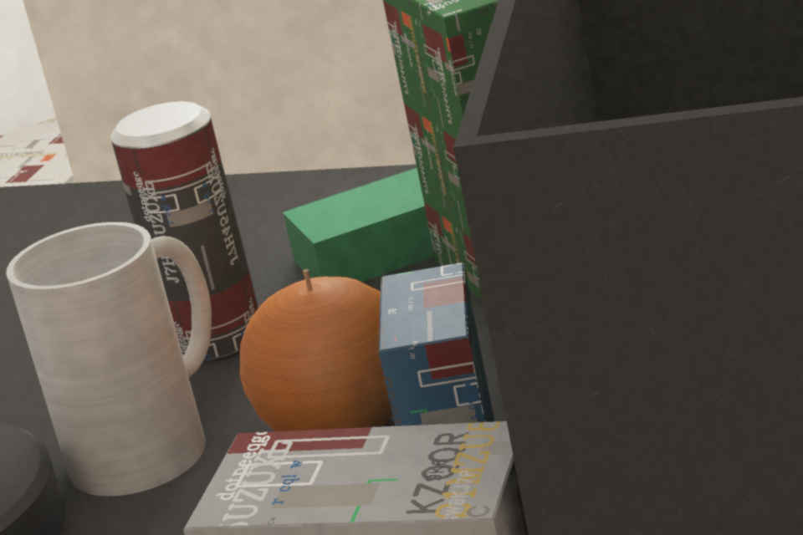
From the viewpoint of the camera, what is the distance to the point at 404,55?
1.030 m

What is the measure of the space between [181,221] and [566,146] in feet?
1.271

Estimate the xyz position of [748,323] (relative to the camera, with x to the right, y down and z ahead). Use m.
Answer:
(0.121, 0.020, 0.673)

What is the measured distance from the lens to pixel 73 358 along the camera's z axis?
35.48 inches

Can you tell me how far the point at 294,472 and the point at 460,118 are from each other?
270 mm

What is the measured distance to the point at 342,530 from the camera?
2.402 ft

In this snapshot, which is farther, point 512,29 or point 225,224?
point 225,224

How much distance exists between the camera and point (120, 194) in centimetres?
129.1

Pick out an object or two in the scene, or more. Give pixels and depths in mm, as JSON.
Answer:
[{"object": "mug", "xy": [114, 353], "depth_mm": 902}, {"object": "can", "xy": [189, 213], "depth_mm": 1000}]

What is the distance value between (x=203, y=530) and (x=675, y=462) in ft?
0.604

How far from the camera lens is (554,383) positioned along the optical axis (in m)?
0.695

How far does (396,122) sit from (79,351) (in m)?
0.628

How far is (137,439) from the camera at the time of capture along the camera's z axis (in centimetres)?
92.1

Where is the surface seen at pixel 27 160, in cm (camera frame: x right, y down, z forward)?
(-69.6, -19.8, 359.9)

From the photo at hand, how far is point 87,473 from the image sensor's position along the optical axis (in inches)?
36.73

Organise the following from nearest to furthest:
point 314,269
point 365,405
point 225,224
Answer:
point 365,405, point 225,224, point 314,269

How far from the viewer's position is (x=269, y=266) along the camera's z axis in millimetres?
1140

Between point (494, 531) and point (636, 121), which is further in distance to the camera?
point (494, 531)
